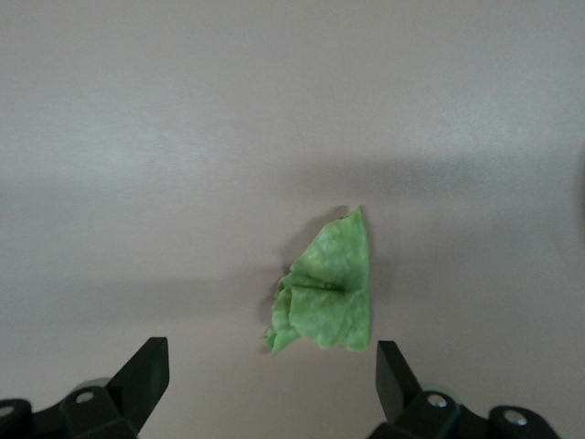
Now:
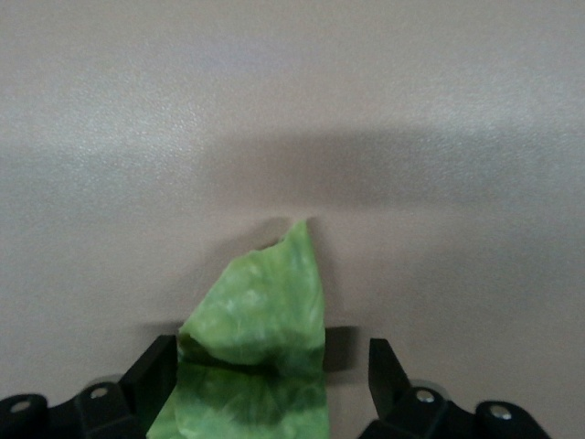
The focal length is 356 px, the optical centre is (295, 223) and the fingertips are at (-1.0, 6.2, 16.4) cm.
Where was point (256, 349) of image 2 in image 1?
[334, 272]
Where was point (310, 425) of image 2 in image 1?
[360, 317]
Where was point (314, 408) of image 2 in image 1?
[363, 307]
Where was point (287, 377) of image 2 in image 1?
[349, 289]
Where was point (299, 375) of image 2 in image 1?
[356, 288]
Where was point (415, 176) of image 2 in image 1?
[414, 183]
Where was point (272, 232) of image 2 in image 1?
[340, 213]
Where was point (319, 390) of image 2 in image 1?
[366, 296]
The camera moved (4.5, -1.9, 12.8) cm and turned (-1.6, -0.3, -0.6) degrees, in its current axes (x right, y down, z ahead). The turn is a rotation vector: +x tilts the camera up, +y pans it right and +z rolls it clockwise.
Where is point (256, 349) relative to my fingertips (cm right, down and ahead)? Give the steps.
Same point in image 1: (334, 272)
Lens distortion: small
With the camera's turn undone = (334, 272) rotated by (1.6, 0.3, 0.6) degrees = (335, 262)
Parallax in y = 262 − 349 = -87 px
Pixels from centre = 262 − 223 = 39 px
Depth = (focal length × move down − pixels from centre × move ahead) / parallax = (356 × (-1.9) − 39 × 12.8) / (-87) = (-676.4 − 499.2) / (-87) = -1175.6 / (-87) = 13.5 cm
Right of the camera = (x − centre x) × depth / focal length = (256 − 295) × 13.5 / 356 = -1.5 cm
Down from the camera = (y − centre y) × depth / focal length = (349 − 223) × 13.5 / 356 = 4.8 cm
Offset = (right, down, depth) − fingertips = (-1.5, 4.8, 13.5) − (-1.0, 6.2, 16.4) = (-0.5, -1.4, -2.9) cm
Would closing now pinch that exact spot? maybe
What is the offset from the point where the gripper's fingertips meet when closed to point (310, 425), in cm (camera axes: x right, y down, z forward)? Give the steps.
Same point in image 1: (360, 317)
Lens distortion: small
With the camera's turn undone = (360, 317) rotated by (1.6, 0.3, 0.6) degrees = (361, 307)
Parallax in y = 307 − 425 = -118 px
Pixels from centre = 307 − 223 = 84 px
Depth = (focal length × move down − pixels from centre × move ahead) / parallax = (356 × (-1.9) − 84 × 12.8) / (-118) = (-676.4 − 1075.2) / (-118) = -1751.6 / (-118) = 14.8 cm
Right of the camera = (x − centre x) × depth / focal length = (310 − 295) × 14.8 / 356 = 0.6 cm
Down from the camera = (y − centre y) × depth / focal length = (425 − 223) × 14.8 / 356 = 8.4 cm
Offset = (right, down, depth) − fingertips = (0.6, 8.4, 14.8) − (-1.0, 6.2, 16.4) = (1.6, 2.2, -1.6) cm
Would closing now pinch that exact spot? no
